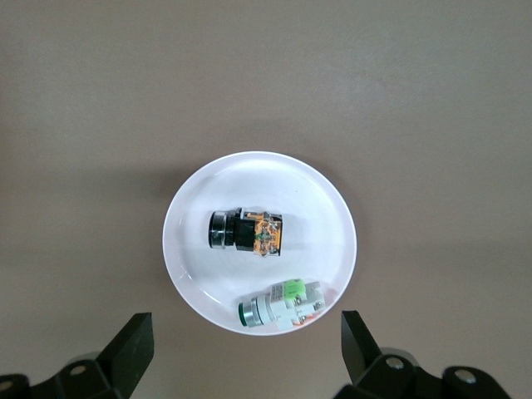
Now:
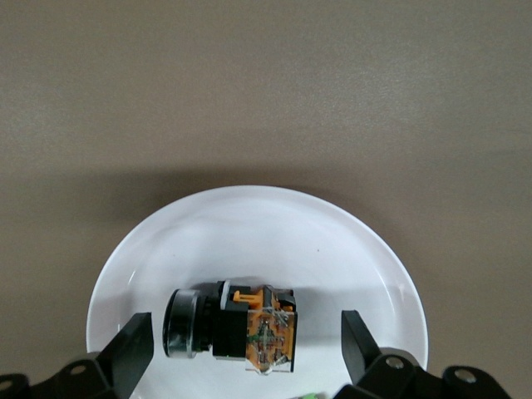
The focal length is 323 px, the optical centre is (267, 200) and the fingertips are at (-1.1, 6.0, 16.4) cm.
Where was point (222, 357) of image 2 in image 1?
[240, 246]
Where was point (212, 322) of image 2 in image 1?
[235, 227]
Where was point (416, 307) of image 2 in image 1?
[351, 228]
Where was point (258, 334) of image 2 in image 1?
[260, 234]
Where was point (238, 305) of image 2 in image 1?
[249, 218]
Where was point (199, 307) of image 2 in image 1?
[228, 221]
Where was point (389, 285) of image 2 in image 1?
[338, 214]
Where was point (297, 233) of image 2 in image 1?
[284, 180]
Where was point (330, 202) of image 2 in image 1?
[305, 163]
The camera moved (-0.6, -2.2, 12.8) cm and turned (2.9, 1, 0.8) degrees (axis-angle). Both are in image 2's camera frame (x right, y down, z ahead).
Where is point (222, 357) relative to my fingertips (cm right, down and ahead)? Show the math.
In image 1: (240, 246)
Lens distortion: small
Without the rotation = (240, 246) rotated by (-2.9, -1, -0.8) degrees = (235, 263)
Disparity in y = 263 - 357 = -94 px
Pixels from centre = 263 - 200 = 63 px
Depth = (focal length * move down - pixels from centre * move ahead) / disparity = (323 * (-2.2) - 63 * 12.8) / (-94) = (-710.6 - 806.4) / (-94) = -1517 / (-94) = 16.1 cm
Right of the camera = (x - centre x) * depth / focal length = (222 - 267) * 16.1 / 323 = -2.2 cm
Down from the camera = (y - centre y) * depth / focal length = (357 - 200) * 16.1 / 323 = 7.8 cm
Offset = (right, down, depth) - fingertips = (-2.2, 7.8, 16.1) - (-1.1, 6.0, 16.4) = (-1.1, 1.8, -0.3) cm
Between the fingers? no
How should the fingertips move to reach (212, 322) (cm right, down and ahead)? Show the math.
In image 1: (235, 227)
Lens distortion: small
Without the rotation = (235, 227) rotated by (-2.9, -1, -0.8) degrees = (230, 244)
Disparity in y = 244 - 322 = -78 px
Pixels from centre = 244 - 200 = 44 px
Depth = (focal length * move down - pixels from centre * move ahead) / disparity = (323 * (-2.2) - 44 * 12.8) / (-78) = (-710.6 - 563.2) / (-78) = -1273.8 / (-78) = 16.3 cm
Right of the camera = (x - centre x) * depth / focal length = (212 - 267) * 16.3 / 323 = -2.8 cm
Down from the camera = (y - centre y) * depth / focal length = (322 - 200) * 16.3 / 323 = 6.2 cm
Offset = (right, down, depth) - fingertips = (-2.8, 6.2, 16.3) - (-1.1, 6.0, 16.4) = (-1.7, 0.2, -0.1) cm
Between the fingers? yes
